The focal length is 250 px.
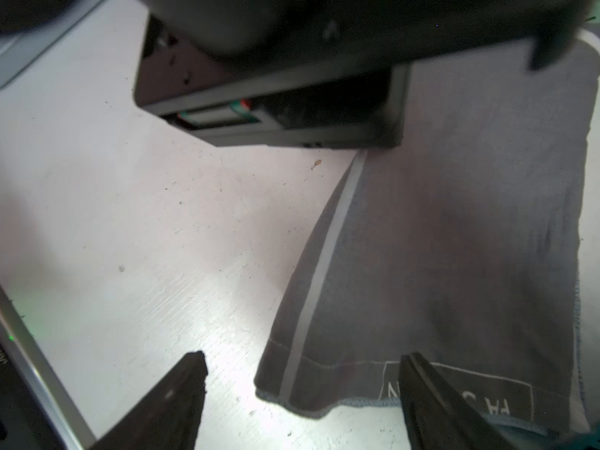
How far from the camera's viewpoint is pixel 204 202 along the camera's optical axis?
0.20 meters

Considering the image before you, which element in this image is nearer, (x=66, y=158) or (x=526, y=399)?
(x=526, y=399)

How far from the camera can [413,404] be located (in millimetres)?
83

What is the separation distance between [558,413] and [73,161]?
0.39 metres

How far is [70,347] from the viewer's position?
18.2 cm

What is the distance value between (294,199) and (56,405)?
0.680ft

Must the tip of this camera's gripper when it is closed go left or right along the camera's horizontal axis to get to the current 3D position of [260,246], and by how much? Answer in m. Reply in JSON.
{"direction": "left", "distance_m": 0.034}

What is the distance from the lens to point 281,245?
0.19 m

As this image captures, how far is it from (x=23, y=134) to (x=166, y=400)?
0.830 feet

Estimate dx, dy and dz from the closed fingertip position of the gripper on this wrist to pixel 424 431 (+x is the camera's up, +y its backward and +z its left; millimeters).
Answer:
(-11, 16, -36)

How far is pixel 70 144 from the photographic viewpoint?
0.677ft

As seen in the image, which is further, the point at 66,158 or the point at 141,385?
the point at 66,158

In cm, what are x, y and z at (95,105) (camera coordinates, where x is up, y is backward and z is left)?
(9.1, -21.2, 16.6)

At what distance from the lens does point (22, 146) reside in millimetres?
207

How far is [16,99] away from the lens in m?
0.21

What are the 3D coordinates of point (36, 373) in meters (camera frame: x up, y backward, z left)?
(-0.094, -0.179, 0.179)

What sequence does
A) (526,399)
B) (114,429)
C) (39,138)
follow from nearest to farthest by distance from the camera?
1. (114,429)
2. (526,399)
3. (39,138)

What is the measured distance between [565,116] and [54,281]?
411mm

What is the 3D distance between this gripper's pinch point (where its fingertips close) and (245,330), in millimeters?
99

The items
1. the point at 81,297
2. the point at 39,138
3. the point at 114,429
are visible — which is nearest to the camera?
the point at 114,429

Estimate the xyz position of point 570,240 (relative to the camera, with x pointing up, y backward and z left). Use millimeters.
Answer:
(-11, -180, -203)

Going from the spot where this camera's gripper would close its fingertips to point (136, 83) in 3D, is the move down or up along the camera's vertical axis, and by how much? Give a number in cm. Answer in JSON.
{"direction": "up", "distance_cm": 8.8}

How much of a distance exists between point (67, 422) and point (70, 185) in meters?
0.15

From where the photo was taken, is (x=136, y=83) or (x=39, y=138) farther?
(x=39, y=138)

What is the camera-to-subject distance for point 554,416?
160 millimetres

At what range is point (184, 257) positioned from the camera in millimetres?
191

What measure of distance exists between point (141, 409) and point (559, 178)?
0.28 meters
